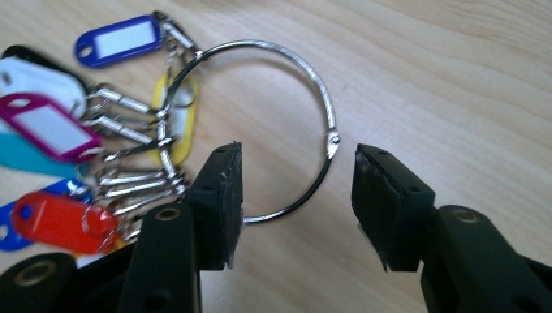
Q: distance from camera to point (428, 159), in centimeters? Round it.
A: ~15 centimeters
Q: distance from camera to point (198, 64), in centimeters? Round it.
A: ~15 centimeters
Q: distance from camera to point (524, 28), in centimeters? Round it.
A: ~16 centimeters
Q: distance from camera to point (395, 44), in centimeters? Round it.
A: ~15 centimeters
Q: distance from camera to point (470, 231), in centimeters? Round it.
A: ~6 centimeters
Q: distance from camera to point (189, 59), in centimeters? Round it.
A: ~15 centimeters
